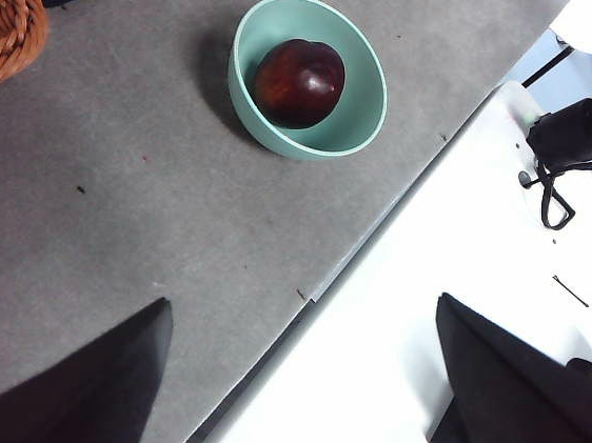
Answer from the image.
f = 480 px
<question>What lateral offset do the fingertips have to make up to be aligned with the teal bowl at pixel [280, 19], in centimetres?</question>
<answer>Left 2 cm.</answer>
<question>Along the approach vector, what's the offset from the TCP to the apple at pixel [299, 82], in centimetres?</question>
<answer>About 22 cm.</answer>
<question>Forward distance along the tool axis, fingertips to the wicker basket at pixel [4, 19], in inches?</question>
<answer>About 6 in.</answer>
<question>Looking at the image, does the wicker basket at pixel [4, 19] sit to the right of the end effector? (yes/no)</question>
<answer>No.</answer>
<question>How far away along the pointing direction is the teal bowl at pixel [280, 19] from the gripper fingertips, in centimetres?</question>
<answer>About 27 cm.</answer>
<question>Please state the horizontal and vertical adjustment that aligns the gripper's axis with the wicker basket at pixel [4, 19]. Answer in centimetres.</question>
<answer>Left 15 cm / up 7 cm.</answer>
